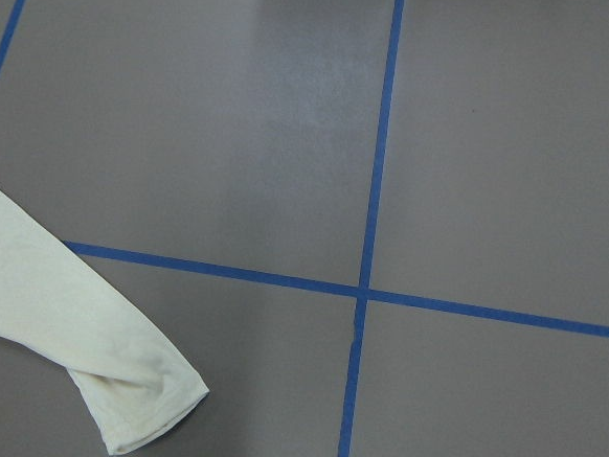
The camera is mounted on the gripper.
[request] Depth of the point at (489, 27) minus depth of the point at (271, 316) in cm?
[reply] 7.6
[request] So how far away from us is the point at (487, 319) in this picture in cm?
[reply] 45.5
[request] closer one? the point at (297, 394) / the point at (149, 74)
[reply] point at (297, 394)
